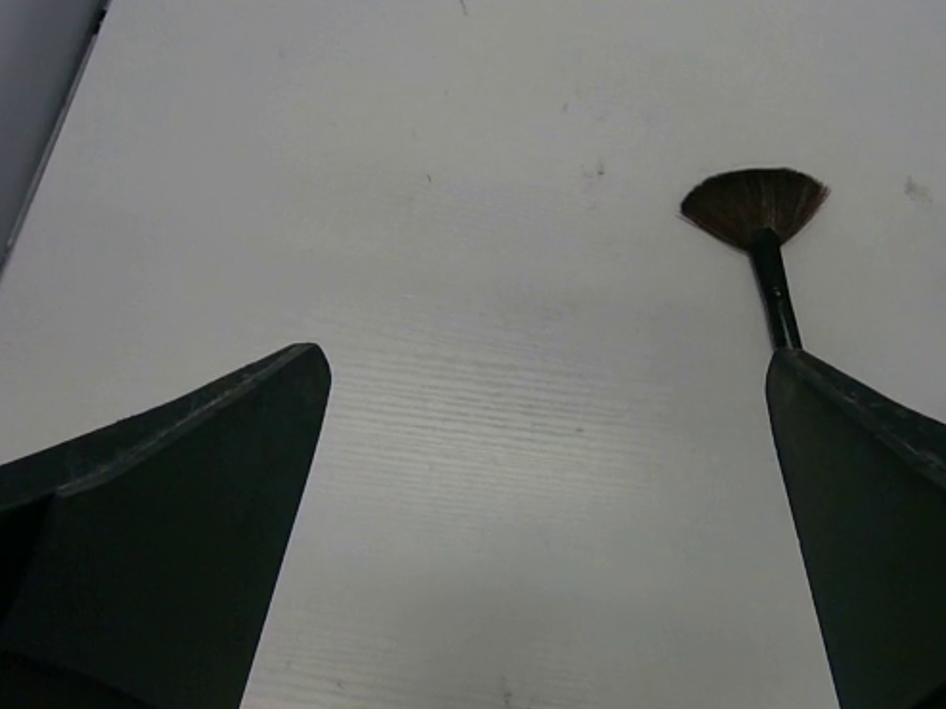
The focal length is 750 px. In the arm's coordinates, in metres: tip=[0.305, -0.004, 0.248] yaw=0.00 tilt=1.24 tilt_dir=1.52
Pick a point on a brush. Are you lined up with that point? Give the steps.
Brush: pixel (755, 207)
Spot straight below the gripper: (494, 473)
Offset right in the picture ~ 0.139 m
Offset up in the picture ~ 0.145 m
Picture right, in the arm's axes = (cos(yaw), sin(yaw)) = (cos(0.00), sin(0.00)) = (1.000, 0.000)
Picture up, in the arm's axes = (-sin(yaw), cos(yaw)) = (0.000, 1.000)
Move = offset right * picture right + offset up * picture up = 0.139 * (1.000, 0.000) + 0.145 * (0.000, 1.000) = (0.139, 0.145) m
Target = tip + move = (0.305, -0.004) + (0.139, 0.145) = (0.444, 0.141) m
Length of the move = sqrt(0.139**2 + 0.145**2) = 0.201 m
Lined up (within 0.02 m)? 0.201 >= 0.02, so no
